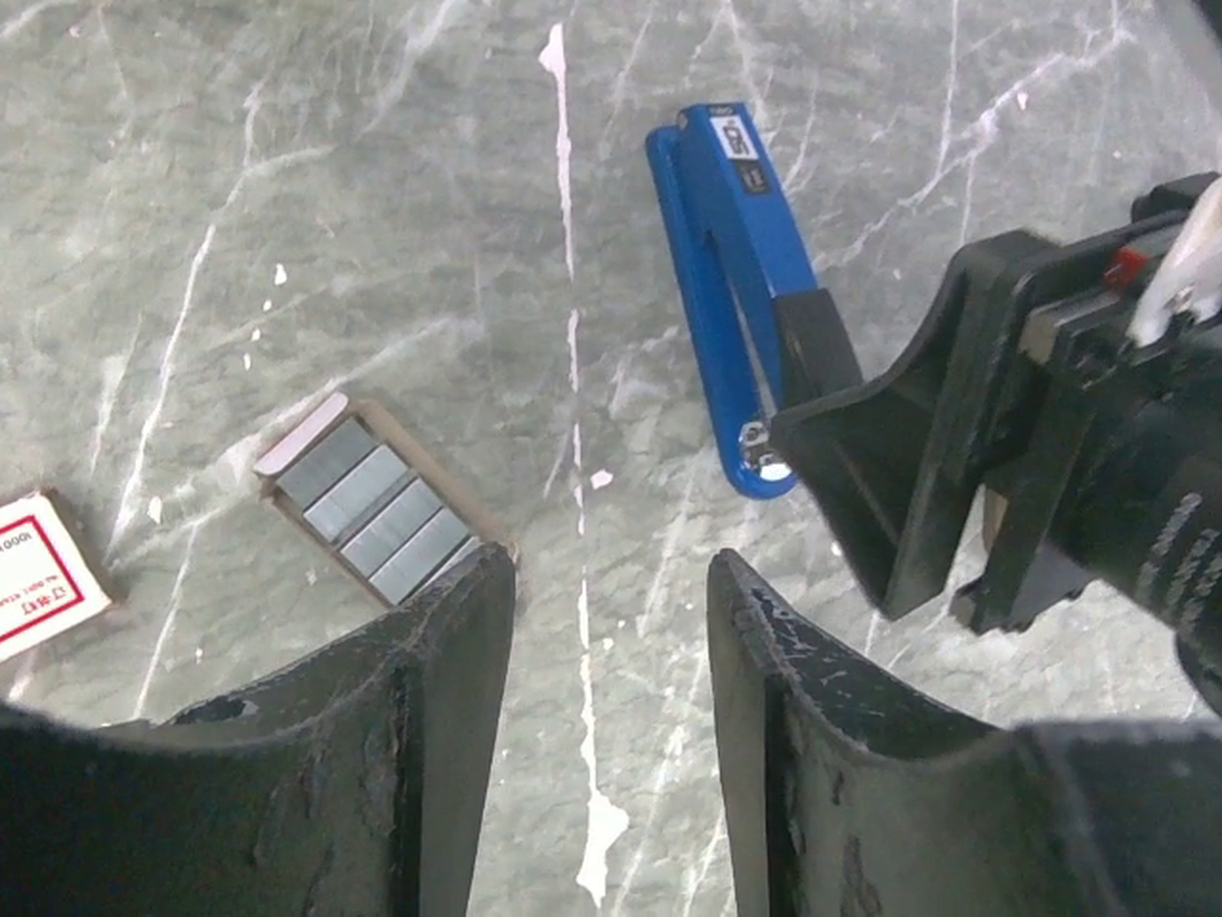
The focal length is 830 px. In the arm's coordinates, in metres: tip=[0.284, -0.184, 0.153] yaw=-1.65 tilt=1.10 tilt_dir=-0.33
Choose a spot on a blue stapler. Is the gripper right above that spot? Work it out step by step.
Blue stapler: pixel (764, 319)
Going straight down, the gripper lands at: (432, 571)
Gap right in the image: about 0.099 m
Gap up in the image: about 0.088 m
Image right, in the arm's axes = (cos(yaw), sin(yaw)) = (cos(-1.65), sin(-1.65)) = (-0.079, -0.997)
Image up, in the arm's axes = (-sin(yaw), cos(yaw)) = (0.997, -0.079)
Move = gap right * image right + gap up * image up = 0.099 * (-0.079, -0.997) + 0.088 * (0.997, -0.079) = (0.080, -0.106) m
Target = tip + move = (0.284, -0.184) + (0.080, -0.106) = (0.364, -0.290) m
Length of the move = sqrt(0.080^2 + (-0.106)^2) = 0.133 m
Lined up (within 0.02 m)? 0.133 >= 0.02, so no
